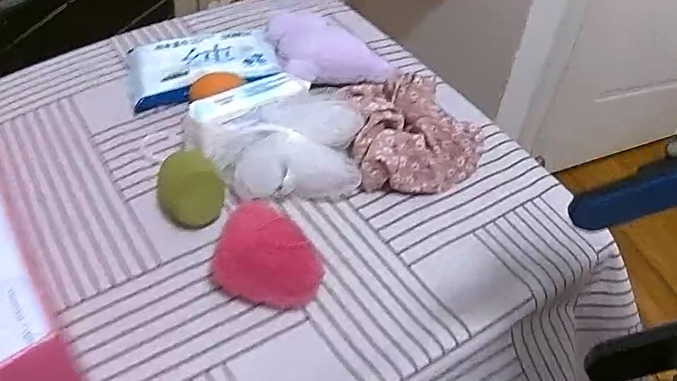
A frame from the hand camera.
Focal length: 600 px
If you stuck a marker halfway between the green ball and the lilac plush, which side of the marker would the lilac plush be on, left or right? Return JSON. Answer: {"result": "right"}
Would the right arm have the shorter reach to the green ball, if arms stood at the photo's left and right edges? Return JSON. Answer: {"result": "no"}
